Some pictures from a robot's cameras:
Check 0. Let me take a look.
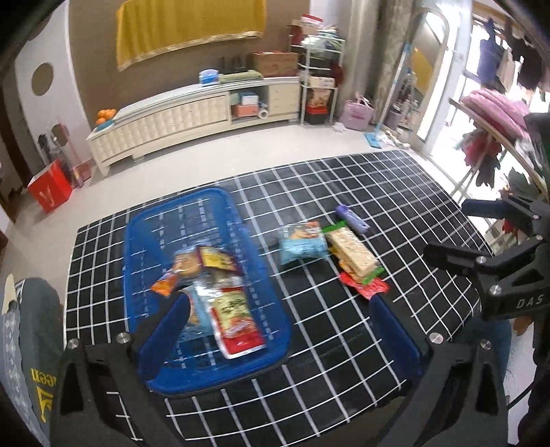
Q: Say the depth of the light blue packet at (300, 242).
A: about 366 mm
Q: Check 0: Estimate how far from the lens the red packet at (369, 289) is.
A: about 341 mm
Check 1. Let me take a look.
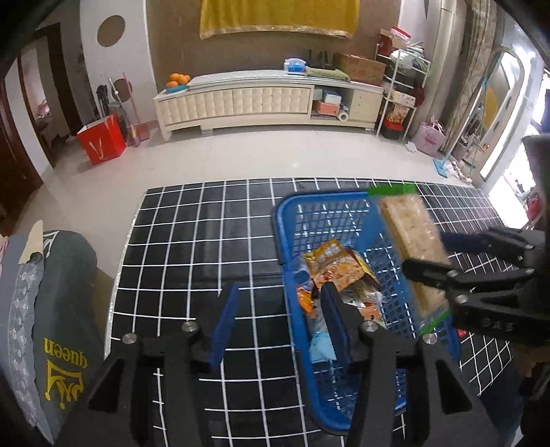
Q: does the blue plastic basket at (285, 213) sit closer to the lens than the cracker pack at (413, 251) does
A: no
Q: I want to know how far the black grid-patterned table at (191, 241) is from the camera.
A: about 359 mm
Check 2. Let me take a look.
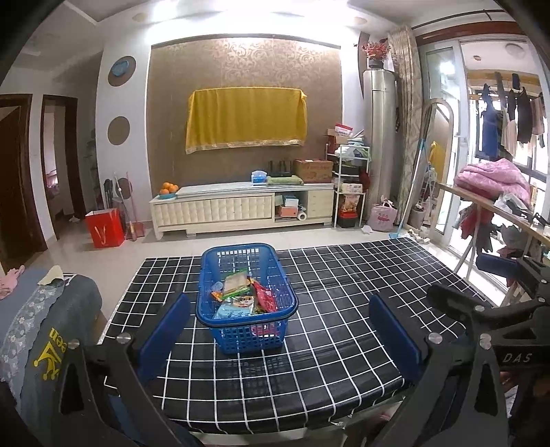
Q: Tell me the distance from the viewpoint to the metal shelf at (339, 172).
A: about 1856 mm
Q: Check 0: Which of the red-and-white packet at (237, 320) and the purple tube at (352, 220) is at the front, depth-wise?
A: the red-and-white packet
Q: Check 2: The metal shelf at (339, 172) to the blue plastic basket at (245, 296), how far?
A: about 1696 mm
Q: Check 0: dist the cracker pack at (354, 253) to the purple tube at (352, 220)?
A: about 81 mm
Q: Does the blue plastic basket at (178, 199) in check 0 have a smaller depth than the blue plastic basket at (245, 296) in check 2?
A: yes
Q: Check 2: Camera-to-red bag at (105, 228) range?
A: about 1511 mm
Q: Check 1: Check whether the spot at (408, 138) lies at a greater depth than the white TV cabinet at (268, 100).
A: yes
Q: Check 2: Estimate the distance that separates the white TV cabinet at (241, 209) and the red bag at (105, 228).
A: about 1370 mm
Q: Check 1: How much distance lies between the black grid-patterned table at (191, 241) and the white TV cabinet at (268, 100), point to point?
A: about 1306 mm
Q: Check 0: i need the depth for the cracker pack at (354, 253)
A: about 373 mm
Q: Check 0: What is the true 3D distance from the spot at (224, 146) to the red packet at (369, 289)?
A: about 1401 mm
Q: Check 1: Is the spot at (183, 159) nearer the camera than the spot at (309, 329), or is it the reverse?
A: the spot at (309, 329)
